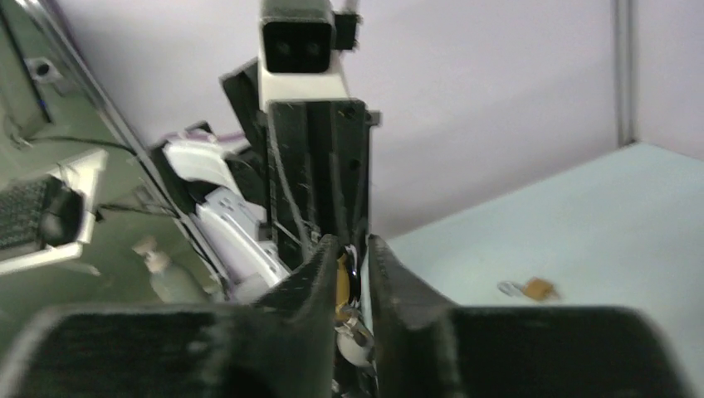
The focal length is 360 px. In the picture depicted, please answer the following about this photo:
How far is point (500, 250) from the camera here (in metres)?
0.659

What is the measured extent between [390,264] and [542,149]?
870mm

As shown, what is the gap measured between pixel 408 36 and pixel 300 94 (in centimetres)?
56.5

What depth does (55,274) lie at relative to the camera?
118.3cm

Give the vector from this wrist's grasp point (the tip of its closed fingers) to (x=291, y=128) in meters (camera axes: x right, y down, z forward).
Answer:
(-0.036, -0.059, 0.056)

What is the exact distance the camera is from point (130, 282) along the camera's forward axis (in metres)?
1.176

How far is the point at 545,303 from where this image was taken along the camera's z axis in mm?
528

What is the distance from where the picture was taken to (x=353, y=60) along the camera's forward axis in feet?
2.340

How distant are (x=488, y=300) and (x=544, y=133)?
0.468m

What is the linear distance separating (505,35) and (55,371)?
2.783 ft

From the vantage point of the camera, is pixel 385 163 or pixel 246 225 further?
pixel 385 163

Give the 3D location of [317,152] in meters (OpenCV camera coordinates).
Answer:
(-0.023, -0.029, 0.218)

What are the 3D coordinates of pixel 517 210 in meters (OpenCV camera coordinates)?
(0.339, 0.020, 0.742)

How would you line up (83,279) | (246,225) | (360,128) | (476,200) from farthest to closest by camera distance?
(83,279)
(476,200)
(246,225)
(360,128)

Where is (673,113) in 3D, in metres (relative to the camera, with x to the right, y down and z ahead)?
(0.642, -0.176, 0.712)

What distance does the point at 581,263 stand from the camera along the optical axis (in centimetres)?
56.7

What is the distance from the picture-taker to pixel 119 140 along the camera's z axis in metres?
0.703

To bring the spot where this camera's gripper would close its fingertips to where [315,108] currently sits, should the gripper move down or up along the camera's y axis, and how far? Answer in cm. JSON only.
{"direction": "up", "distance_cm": 7.3}

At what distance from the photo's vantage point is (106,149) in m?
0.705

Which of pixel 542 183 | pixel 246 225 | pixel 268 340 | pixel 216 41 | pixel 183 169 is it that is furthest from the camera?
pixel 542 183

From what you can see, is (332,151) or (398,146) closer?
(332,151)

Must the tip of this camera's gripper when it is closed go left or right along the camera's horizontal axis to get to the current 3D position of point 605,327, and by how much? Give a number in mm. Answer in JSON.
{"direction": "right", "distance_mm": 24}

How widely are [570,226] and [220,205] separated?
60.6 centimetres

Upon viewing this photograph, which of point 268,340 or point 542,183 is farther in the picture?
point 542,183

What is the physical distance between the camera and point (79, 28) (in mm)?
631

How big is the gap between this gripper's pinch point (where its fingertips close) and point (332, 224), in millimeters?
51
